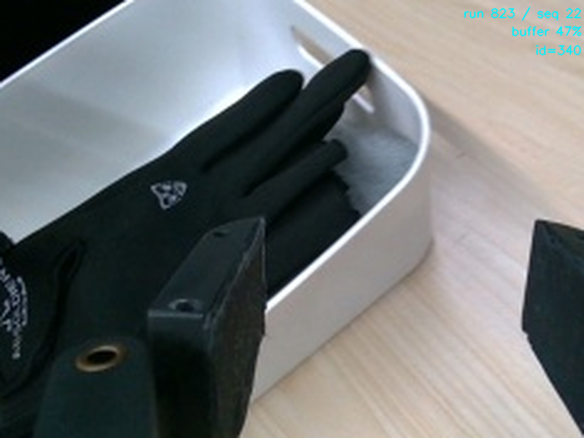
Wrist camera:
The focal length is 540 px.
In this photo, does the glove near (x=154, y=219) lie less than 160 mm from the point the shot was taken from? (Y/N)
N
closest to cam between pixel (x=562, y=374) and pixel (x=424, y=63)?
pixel (x=562, y=374)
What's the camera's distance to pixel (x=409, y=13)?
373 mm
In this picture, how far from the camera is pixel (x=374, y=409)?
254 mm
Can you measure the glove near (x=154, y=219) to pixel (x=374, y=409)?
135 mm
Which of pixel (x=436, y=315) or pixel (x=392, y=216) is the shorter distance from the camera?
pixel (x=392, y=216)
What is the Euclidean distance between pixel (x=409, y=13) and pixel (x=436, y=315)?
222 mm
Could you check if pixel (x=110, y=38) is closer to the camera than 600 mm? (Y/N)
Y
